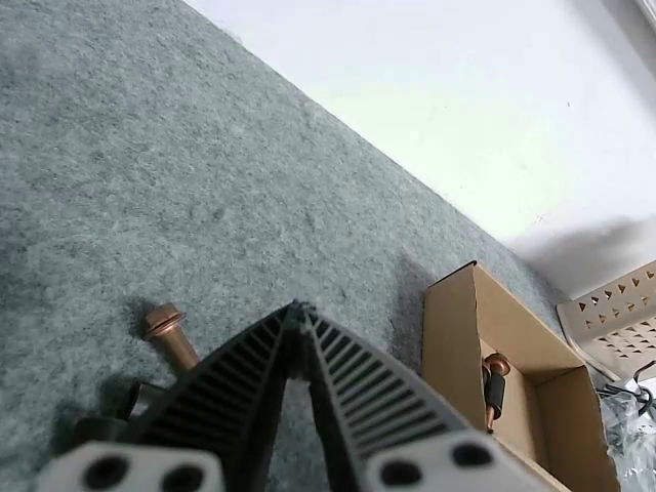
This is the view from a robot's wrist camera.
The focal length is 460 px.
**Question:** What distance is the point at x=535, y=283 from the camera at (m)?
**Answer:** About 0.590 m.

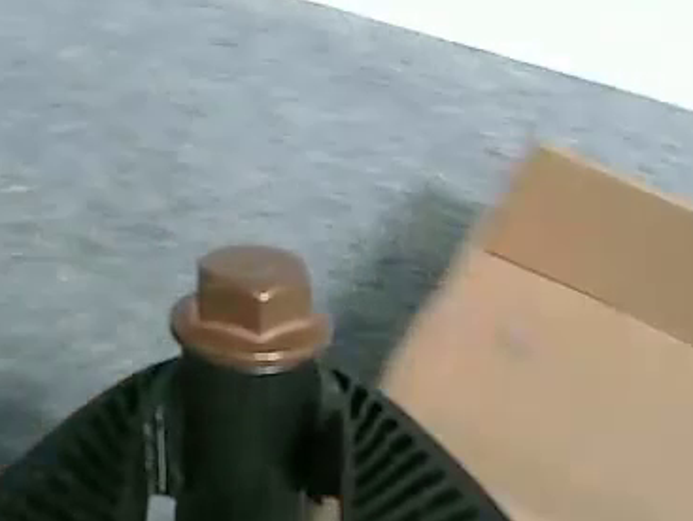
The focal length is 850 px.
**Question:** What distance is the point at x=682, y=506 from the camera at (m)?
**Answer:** About 0.258 m.

